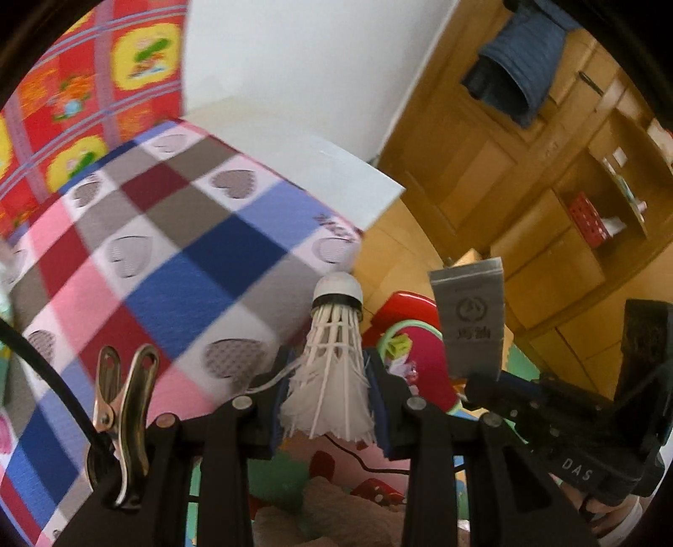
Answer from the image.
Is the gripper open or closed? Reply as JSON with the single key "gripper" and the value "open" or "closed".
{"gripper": "closed"}
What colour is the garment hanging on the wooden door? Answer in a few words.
Dark blue
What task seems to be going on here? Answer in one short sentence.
The gripper seems to be picking up or moving an object near a table.
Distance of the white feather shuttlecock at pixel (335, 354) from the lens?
about 10 centimetres
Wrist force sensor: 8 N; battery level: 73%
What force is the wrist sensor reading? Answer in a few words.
8 N
